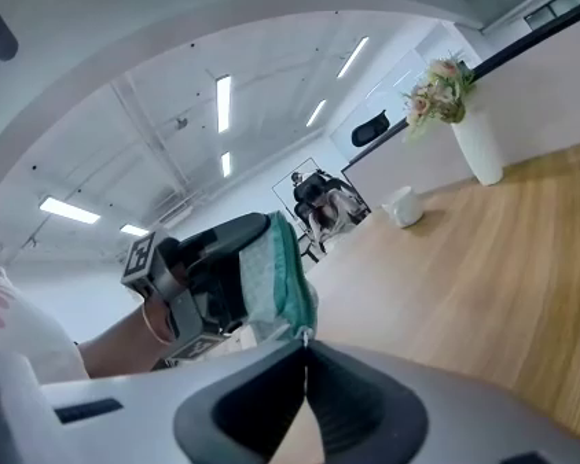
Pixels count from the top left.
Input: Camera-to-spot at pixel (164, 91) range? In centimetres, please.
Output: 234 cm
Input: I'd like the distance from the camera to the spot at pixel (487, 175). In centimetres, please.
Output: 37 cm
Input: Are the camera and the spot at pixel (154, 283) less than 50 cm apart?
Output: yes
Input: Okay, how far behind the spot at pixel (370, 154) does the spot at pixel (293, 142) sit? In centimetres, please.
Output: 473 cm
Input: The spot at pixel (327, 56) — depth? In centimetres, please.
Output: 348 cm
